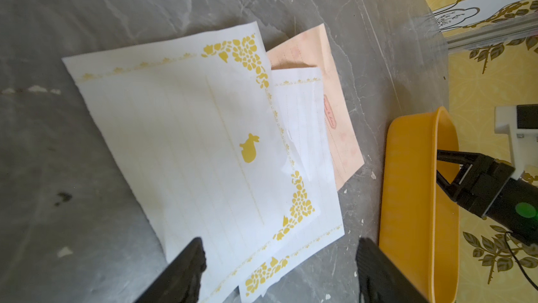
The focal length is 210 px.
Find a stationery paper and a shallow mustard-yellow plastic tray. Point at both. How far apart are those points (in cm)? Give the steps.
Stationery paper: pixel (181, 105), depth ≈ 12.2 cm
Shallow mustard-yellow plastic tray: pixel (420, 215), depth ≈ 24.2 cm
Offset in the image plane ≈ 24.0 cm
Depth offset = 24.2 − 12.2 = 12.0 cm
Total distance = √(offset in the image plane² + depth offset²) = √(24.0² + 12.0²) = 26.8 cm
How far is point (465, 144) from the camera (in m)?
0.65
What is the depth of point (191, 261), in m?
0.08
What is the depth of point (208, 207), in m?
0.13
